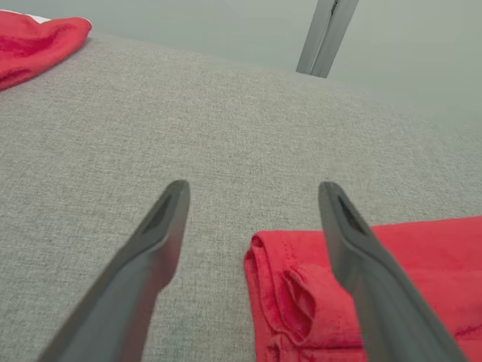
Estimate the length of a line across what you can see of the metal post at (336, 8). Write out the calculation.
True size ≈ 7.8 cm
Endpoints: (317, 2), (353, 14)
Size in the image = √((353 - 317)² + (14 - 2)²) = 38 px
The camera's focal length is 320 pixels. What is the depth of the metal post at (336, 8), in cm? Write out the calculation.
Distance = focal length · true size / size in the image = 320 · 7.8 / 38 = 65.7 cm
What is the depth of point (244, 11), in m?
0.638
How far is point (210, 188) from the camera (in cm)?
21.1
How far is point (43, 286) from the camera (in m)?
0.148
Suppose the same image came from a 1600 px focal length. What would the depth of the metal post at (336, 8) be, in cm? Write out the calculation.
Distance = focal length · true size / size in the image = 1600 · 7.8 / 38 = 328.4 cm
